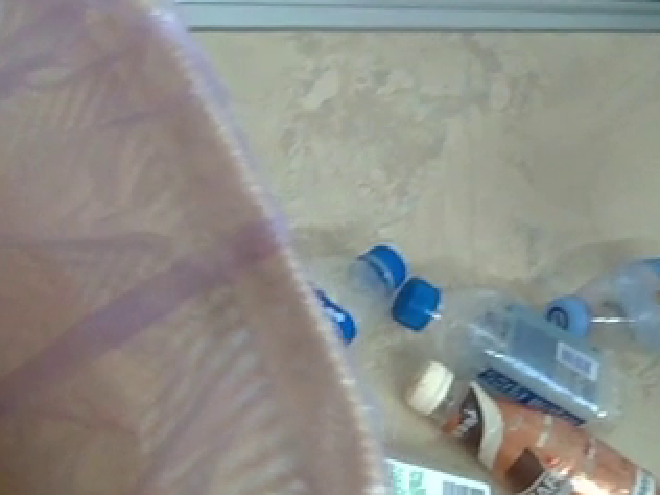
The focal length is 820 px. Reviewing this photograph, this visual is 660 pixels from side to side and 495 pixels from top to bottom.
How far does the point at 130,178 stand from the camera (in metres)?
0.192

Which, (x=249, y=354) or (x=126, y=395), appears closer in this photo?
(x=249, y=354)

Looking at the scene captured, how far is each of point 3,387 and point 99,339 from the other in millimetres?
104

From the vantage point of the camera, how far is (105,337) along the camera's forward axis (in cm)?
22.8

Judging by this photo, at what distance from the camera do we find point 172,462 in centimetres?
20.9

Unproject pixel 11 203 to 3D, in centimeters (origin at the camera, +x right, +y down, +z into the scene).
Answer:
(-9.5, -1.3, 24.2)

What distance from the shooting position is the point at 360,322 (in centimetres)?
48.6

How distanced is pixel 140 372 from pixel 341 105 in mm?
423

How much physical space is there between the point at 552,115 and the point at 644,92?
147 mm

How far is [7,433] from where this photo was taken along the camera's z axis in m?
0.321

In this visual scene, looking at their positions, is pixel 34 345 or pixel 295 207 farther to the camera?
pixel 295 207

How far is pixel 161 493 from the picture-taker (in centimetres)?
21.4

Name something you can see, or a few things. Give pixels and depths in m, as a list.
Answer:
- brown bottle (552, 458): 0.487 m

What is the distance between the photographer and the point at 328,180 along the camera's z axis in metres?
0.574

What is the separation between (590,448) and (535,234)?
198 millimetres

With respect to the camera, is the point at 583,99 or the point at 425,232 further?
the point at 583,99

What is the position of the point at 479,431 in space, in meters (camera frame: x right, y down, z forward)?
(0.091, 0.112, 0.497)

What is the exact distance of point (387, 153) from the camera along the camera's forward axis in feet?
2.001
